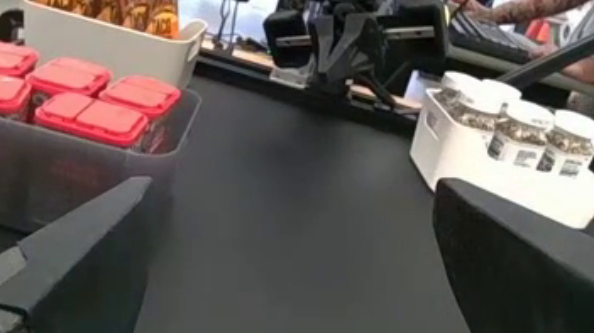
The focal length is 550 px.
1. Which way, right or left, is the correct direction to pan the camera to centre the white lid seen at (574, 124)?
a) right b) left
a)
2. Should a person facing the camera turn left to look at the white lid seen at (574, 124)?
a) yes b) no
a)
